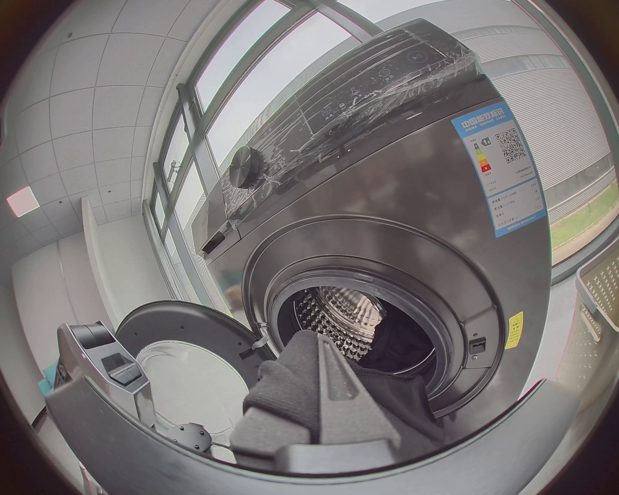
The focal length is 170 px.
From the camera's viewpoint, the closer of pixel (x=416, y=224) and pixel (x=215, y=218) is pixel (x=416, y=224).
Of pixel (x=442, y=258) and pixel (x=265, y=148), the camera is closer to pixel (x=442, y=258).
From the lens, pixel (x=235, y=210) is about 9.5 inches away.
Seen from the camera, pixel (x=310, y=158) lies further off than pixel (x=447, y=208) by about 1.7 inches.
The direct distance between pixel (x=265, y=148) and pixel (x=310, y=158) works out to 2.9 inches.
